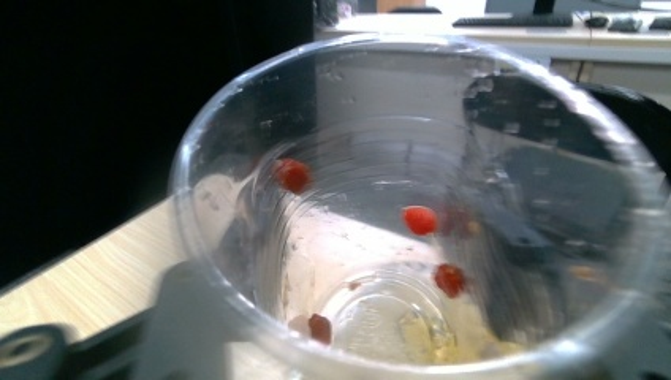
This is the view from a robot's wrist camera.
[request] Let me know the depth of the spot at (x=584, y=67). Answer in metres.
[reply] 1.166 meters.
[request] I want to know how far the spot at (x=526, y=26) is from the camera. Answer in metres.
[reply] 1.382 meters.
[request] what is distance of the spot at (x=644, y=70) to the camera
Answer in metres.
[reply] 1.099 meters.
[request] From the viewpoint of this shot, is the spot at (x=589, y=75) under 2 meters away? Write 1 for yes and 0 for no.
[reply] 1
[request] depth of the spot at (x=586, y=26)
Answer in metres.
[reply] 1.291 meters.
